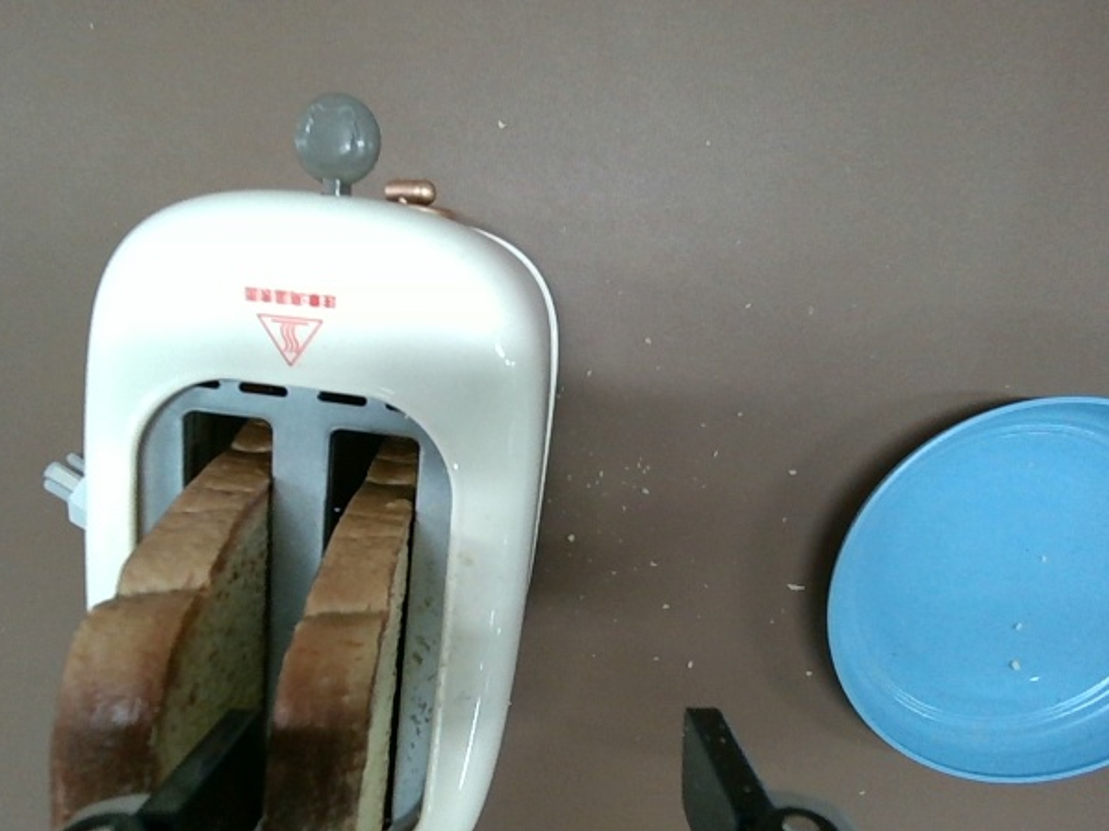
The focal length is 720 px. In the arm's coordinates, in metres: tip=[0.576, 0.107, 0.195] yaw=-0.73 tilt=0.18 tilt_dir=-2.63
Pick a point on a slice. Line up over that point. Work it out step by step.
Slice: pixel (164, 657)
Going straight down, the gripper lands at: (494, 630)
Error right in the image ~ -0.062 m
Error up in the image ~ 0.027 m (measured in the arm's xy plane; from this camera angle, the point appears below the landing spot)
Image right, in the arm's axes = (cos(yaw), sin(yaw)) = (cos(-0.73), sin(-0.73)) = (0.745, -0.667)
Image up, in the arm's axes = (-sin(yaw), cos(yaw)) = (0.667, 0.745)
Move = error right * image right + error up * image up = -0.062 * (0.745, -0.667) + 0.027 * (0.667, 0.745) = (-0.028, 0.061) m
Target = tip + move = (0.576, 0.107) + (-0.028, 0.061) = (0.548, 0.168) m
Distance to move = sqrt((-0.028)**2 + 0.061**2) = 0.067 m
Lined up before moving (within 0.02 m)? 0.067 >= 0.02, so no
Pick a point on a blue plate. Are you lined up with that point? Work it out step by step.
Blue plate: pixel (970, 575)
Going straight down, the gripper lands at: (494, 630)
Error right in the image ~ 0.223 m
Error up in the image ~ -0.053 m (measured in the arm's xy plane; from this camera angle, the point appears above the landing spot)
Image right, in the arm's axes = (cos(yaw), sin(yaw)) = (cos(-0.73), sin(-0.73)) = (0.745, -0.667)
Image up, in the arm's axes = (-sin(yaw), cos(yaw)) = (0.667, 0.745)
Move = error right * image right + error up * image up = 0.223 * (0.745, -0.667) + (-0.053) * (0.667, 0.745) = (0.131, -0.188) m
Target = tip + move = (0.576, 0.107) + (0.131, -0.188) = (0.707, -0.081) m
Distance to move = sqrt(0.131**2 + (-0.188)**2) = 0.229 m
Lined up (within 0.02 m)? 0.229 >= 0.02, so no
